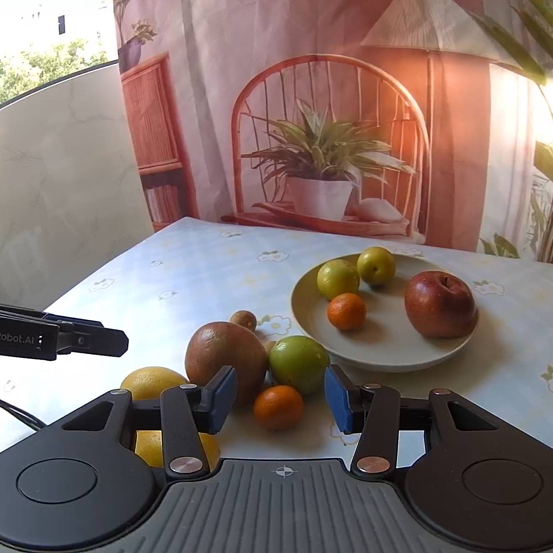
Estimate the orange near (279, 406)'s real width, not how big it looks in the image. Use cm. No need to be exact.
About 4cm across.

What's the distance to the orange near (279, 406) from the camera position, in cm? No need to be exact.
Estimated at 21cm.

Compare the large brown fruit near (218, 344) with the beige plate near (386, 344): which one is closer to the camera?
The large brown fruit, it seems.

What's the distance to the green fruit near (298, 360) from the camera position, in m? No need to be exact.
0.23m or so.

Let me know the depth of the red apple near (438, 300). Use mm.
I'd say 247mm.

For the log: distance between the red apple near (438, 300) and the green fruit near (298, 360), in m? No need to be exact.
They're about 0.13m apart.

